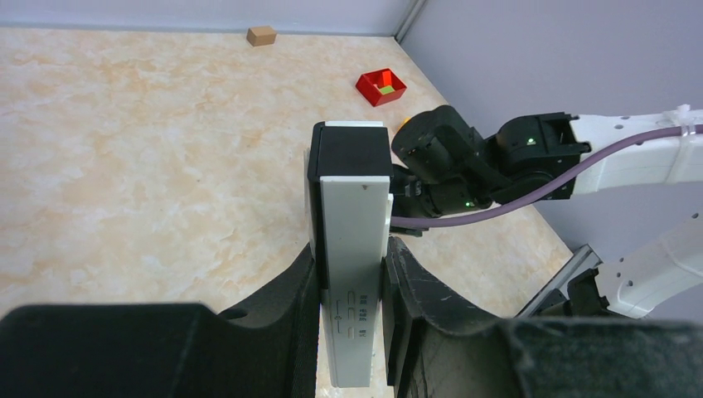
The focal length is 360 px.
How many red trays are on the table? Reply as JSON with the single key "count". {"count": 1}
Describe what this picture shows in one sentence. A black gripper holds a tall white and black object above a beige marbled table, with a black and white robot arm on the right and a few small items farther back.
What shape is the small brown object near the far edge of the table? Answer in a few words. A rectangular block
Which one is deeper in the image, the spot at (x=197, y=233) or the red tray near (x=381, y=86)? the red tray near (x=381, y=86)
